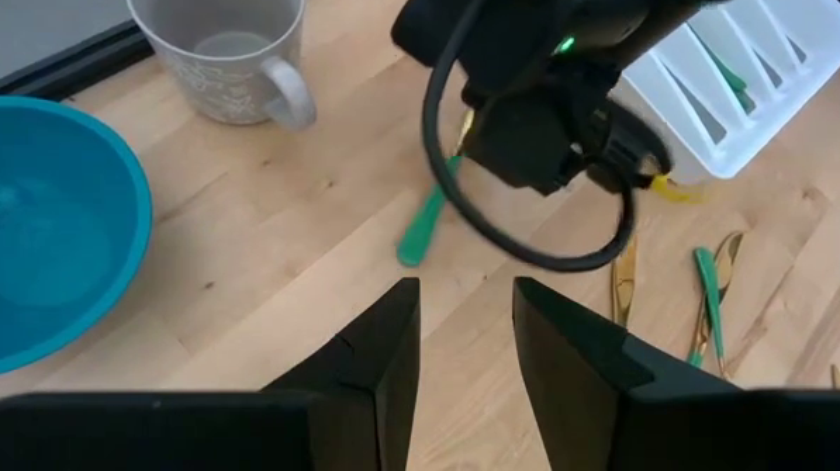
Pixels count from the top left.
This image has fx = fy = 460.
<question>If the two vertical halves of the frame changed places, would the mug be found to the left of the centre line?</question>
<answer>No</answer>
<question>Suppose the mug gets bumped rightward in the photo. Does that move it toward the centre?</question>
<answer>Yes</answer>
